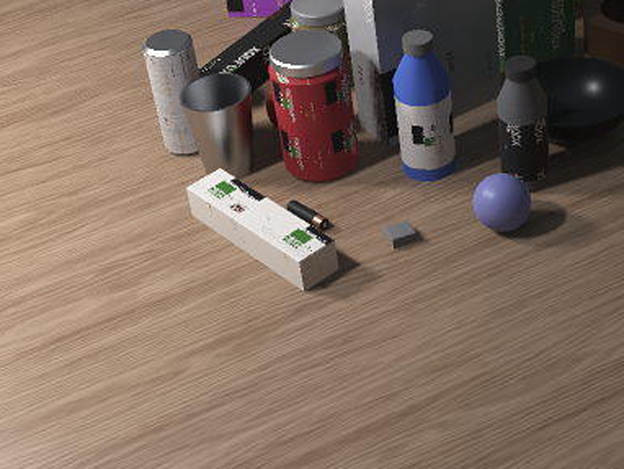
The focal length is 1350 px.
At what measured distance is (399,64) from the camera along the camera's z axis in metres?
1.410

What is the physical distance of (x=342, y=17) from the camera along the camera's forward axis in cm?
151.4

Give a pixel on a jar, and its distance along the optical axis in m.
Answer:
[314, 105], 1.364 m

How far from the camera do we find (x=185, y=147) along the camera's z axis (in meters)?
1.491

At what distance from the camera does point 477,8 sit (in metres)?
1.431

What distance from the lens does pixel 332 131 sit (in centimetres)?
138.8

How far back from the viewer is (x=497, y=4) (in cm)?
150.5

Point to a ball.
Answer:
(502, 201)

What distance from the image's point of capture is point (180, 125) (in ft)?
4.830

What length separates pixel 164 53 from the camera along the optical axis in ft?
4.657

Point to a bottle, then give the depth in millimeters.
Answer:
(523, 125), 1315 millimeters
